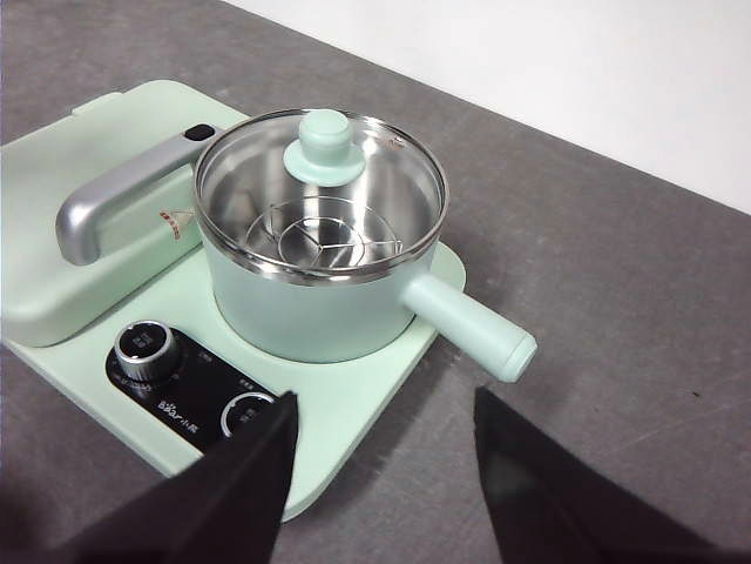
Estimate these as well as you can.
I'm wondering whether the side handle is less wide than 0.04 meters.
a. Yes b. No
a
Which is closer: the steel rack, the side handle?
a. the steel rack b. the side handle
b
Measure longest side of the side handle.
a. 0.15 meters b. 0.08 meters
b
